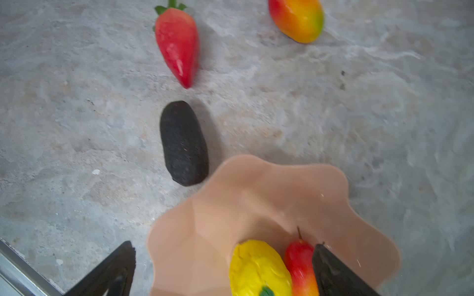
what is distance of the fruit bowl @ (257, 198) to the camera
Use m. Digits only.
0.198
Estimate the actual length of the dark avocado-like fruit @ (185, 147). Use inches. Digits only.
3.5
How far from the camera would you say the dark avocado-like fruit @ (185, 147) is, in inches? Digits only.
7.0
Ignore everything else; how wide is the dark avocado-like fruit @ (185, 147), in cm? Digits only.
4.5
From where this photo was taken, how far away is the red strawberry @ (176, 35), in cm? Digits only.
17.5
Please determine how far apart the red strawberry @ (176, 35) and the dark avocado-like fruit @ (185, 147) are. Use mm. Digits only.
111
